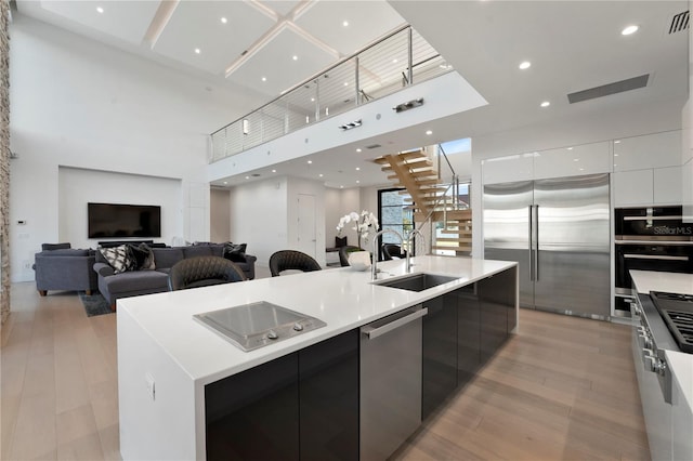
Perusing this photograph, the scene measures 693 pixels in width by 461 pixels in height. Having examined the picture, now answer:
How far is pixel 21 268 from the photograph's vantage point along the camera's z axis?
6562mm

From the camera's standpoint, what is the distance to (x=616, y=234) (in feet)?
12.1

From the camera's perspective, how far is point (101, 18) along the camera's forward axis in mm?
6207

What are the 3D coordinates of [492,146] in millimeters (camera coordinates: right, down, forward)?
(2305, -1328, 4680)

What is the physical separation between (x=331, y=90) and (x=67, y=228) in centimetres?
782

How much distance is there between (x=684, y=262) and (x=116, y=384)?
18.6 feet

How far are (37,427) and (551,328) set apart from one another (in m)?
4.70

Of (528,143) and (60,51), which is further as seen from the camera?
(60,51)

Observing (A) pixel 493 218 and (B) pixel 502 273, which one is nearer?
(B) pixel 502 273

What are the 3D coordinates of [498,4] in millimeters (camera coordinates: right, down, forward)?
(1061, -1575, 2062)

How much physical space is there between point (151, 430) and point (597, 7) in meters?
3.52

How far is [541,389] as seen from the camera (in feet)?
7.41

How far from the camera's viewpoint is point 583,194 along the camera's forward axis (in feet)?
12.8

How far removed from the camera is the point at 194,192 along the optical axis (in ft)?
30.5

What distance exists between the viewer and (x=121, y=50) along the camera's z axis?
316 inches

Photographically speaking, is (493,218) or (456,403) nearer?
(456,403)

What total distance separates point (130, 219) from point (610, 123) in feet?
34.4

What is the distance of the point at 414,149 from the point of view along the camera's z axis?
6.14 meters

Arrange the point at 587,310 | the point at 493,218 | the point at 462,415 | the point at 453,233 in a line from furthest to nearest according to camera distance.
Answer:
the point at 453,233 → the point at 493,218 → the point at 587,310 → the point at 462,415

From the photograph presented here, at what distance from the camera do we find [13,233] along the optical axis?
657 centimetres

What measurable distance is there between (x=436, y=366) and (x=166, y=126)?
10025 millimetres

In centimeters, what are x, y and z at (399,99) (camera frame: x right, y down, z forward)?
(79, -198, 446)

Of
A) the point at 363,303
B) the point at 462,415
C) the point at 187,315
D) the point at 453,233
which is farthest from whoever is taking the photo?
the point at 453,233
